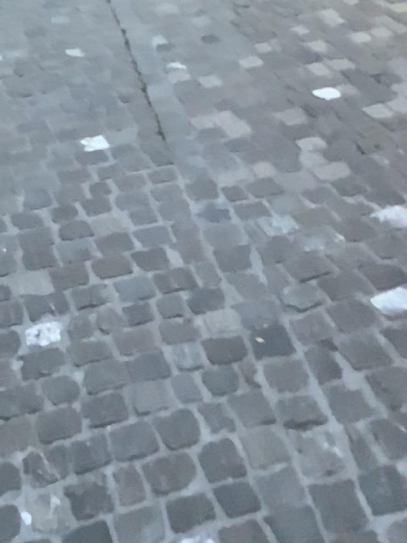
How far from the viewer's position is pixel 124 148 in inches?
108

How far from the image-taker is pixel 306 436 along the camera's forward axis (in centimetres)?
176

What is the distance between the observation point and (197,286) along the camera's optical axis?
2.16 m

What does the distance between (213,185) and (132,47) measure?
1.15 metres

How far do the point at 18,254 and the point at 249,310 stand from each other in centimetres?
65

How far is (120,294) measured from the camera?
7.00ft

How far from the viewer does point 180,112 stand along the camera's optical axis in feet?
9.67

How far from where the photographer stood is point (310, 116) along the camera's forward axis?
113 inches

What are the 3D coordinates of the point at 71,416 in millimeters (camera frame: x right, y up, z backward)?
(-277, -303, -1797)

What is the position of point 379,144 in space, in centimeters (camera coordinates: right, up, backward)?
(55, 40, -269)

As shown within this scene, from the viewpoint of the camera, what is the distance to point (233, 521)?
1.60 m

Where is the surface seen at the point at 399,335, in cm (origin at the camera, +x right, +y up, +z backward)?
(44, -14, -199)

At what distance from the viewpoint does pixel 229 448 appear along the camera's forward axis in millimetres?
1731

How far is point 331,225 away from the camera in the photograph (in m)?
2.35
